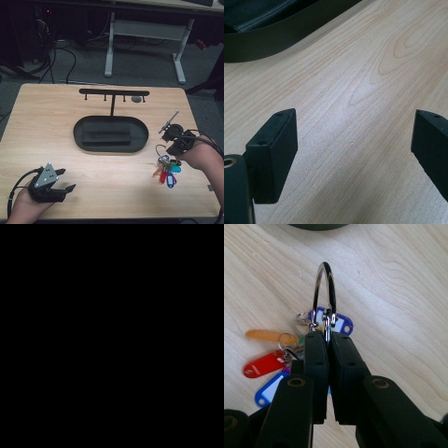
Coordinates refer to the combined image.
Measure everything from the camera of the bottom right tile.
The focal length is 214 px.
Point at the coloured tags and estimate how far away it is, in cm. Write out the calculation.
Position in the image: (263, 365)
Edge pixels: (242, 373), (283, 357)
Size in pixels = √((283 - 242)² + (373 - 357)²) = 44 px
Actual size ≈ 4.2 cm
Distance = focal length · actual size / size in pixels = 214 · 4.2 / 44 = 20.4 cm
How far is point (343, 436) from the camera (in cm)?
23.7
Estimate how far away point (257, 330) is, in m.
0.205
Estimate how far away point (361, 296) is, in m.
0.216
